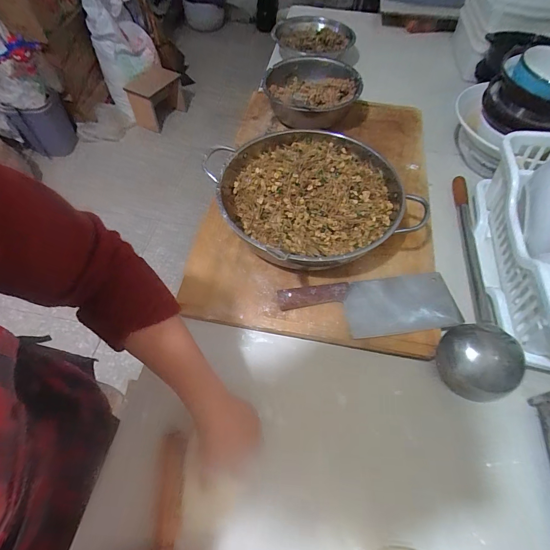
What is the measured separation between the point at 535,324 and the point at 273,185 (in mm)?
468

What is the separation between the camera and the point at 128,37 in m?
2.074

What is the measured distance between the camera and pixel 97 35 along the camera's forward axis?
2049 mm

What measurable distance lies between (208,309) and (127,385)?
0.926 meters

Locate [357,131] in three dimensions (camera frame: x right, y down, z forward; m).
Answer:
(0.212, -0.367, 0.835)

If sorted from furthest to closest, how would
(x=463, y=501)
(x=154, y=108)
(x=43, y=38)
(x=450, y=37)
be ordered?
1. (x=154, y=108)
2. (x=43, y=38)
3. (x=450, y=37)
4. (x=463, y=501)

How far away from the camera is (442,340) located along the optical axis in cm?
49.7

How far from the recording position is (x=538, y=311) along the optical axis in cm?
46.5

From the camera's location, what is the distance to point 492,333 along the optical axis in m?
0.487

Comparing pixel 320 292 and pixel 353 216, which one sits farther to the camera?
pixel 353 216

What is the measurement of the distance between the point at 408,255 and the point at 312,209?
20.2 cm

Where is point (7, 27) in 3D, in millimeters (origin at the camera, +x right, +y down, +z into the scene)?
(-1345, -1244, 1640)

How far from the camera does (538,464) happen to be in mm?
452

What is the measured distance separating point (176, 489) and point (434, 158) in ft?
3.056

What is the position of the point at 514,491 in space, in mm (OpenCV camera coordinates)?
(327, 295, 447)

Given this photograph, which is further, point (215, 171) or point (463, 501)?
point (215, 171)

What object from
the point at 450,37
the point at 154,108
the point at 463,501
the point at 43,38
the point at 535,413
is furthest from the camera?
the point at 154,108

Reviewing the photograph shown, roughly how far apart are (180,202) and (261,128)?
1.121 metres

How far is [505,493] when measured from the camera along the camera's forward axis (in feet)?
1.471

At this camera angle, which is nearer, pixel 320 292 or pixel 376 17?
pixel 320 292

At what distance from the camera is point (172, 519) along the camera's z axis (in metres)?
0.382

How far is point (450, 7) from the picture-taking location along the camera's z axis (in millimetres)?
1079

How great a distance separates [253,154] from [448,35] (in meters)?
1.050
